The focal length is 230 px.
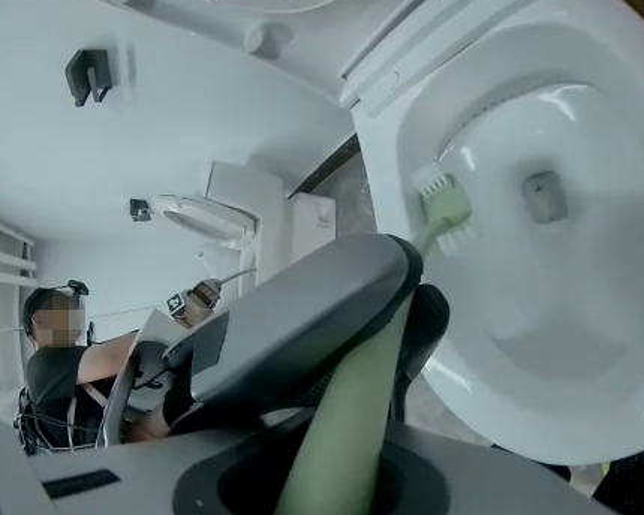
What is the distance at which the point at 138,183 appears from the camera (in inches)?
48.01

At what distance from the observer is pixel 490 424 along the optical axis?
14.3cm

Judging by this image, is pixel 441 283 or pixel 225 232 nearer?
pixel 441 283

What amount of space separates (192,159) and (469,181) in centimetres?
126.3

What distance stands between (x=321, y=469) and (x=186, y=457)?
43 mm

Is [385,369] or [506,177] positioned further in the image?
[506,177]

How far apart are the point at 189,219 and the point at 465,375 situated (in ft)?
3.838

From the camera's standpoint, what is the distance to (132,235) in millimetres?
1972

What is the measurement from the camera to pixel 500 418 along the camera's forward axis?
139mm

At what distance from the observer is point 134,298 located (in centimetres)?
212.1

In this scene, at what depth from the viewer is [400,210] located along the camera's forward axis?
280mm

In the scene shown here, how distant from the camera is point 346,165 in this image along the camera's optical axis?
48.11 inches

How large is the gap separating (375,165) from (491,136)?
211 mm

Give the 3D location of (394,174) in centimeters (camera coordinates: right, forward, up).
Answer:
(9.6, 29.4, 11.3)

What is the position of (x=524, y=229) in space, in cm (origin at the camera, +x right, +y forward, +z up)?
(34.1, 31.4, 6.0)

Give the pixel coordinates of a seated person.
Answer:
[53, 360]

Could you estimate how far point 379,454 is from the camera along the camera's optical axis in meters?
0.057

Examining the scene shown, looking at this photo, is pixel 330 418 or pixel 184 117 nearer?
pixel 330 418
